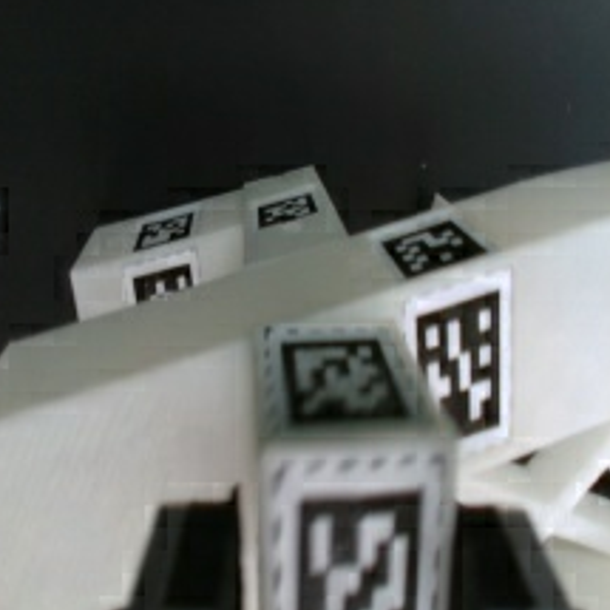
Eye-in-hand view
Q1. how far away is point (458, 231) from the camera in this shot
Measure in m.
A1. 0.113 m

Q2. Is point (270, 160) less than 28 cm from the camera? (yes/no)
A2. yes

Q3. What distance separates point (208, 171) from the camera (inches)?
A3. 7.3 in

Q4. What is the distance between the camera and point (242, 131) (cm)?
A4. 18.5 cm

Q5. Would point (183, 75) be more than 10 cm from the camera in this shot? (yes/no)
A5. yes

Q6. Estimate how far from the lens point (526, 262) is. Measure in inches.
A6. 4.0 in

